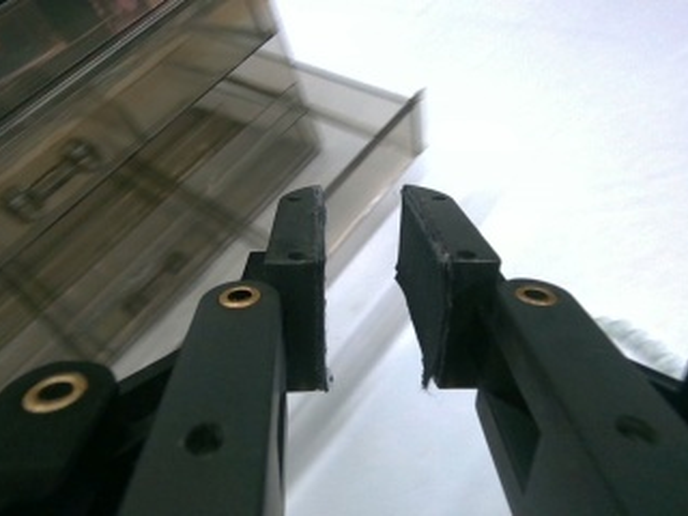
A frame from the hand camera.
Which is the closer of the two, the drawer box @ (63, 203) or the spot at pixel (231, 72)?
That's the drawer box @ (63, 203).
Estimate depth: the spot at pixel (392, 368).
17.9 centimetres.
Depth reading at the spot at pixel (538, 250)?
It's 19.4 centimetres away.
Which is closest to the camera between the spot at pixel (581, 52) and the spot at pixel (203, 259)?
Pretty sure it's the spot at pixel (203, 259).
how far is it the drawer box @ (63, 203) to the spot at pixel (538, 250)
Straight line: 18.3 centimetres.
